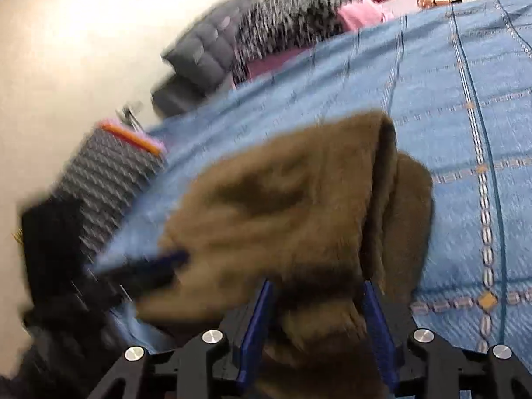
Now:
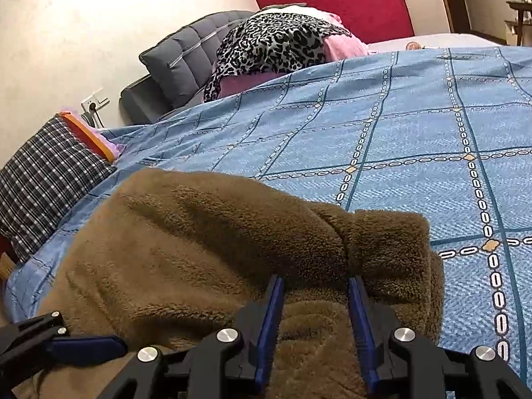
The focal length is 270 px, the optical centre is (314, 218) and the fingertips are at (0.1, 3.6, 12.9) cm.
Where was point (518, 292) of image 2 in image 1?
[499, 198]
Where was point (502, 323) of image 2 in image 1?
[486, 218]
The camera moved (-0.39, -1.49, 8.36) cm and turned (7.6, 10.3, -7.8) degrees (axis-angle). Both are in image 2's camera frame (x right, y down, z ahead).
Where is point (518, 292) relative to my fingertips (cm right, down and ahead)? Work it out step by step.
Match in image 1: (499, 198)
Lens distortion: too large to triangulate
Depth by eye ≈ 12.0 cm
Right of the camera ≈ 11.9 cm
Down from the camera ≈ 4.3 cm
Offset = (right, down, depth) − fingertips = (11.9, 4.3, 12.0) − (0.1, 3.6, 12.9) = (11.8, 0.7, -0.9) cm
Between the fingers? no
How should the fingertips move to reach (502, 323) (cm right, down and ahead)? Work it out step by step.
Match in image 1: (486, 218)
Lens distortion: too large to triangulate
Depth by eye ≈ 11.0 cm
Right of the camera ≈ 10.0 cm
Down from the camera ≈ 5.6 cm
Offset = (right, down, depth) − fingertips = (10.0, 5.6, 11.0) − (0.1, 3.6, 12.9) = (9.9, 2.0, -1.9) cm
Between the fingers? no
